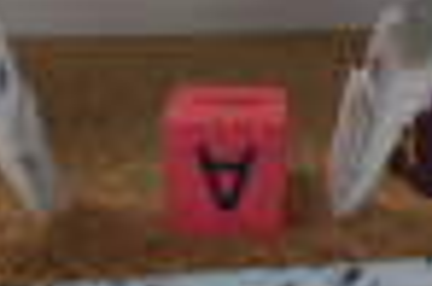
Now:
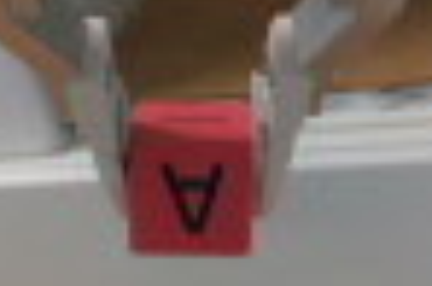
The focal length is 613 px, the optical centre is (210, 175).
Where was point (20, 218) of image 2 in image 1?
out of view
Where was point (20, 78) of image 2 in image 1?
out of view
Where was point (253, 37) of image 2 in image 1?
out of view
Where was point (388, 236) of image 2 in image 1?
out of view
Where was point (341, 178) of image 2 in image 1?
out of view
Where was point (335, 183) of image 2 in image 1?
out of view
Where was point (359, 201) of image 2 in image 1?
out of view
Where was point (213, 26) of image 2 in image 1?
out of view
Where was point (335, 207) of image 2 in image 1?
out of view
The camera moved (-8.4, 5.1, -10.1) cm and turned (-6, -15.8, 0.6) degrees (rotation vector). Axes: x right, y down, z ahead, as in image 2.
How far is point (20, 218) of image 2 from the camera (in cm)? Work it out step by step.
Match in image 1: out of view, so can't triangulate
Estimated depth ≈ 24.7 cm
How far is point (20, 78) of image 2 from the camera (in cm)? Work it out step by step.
Match in image 1: out of view, so can't triangulate
Estimated depth ≈ 25.0 cm
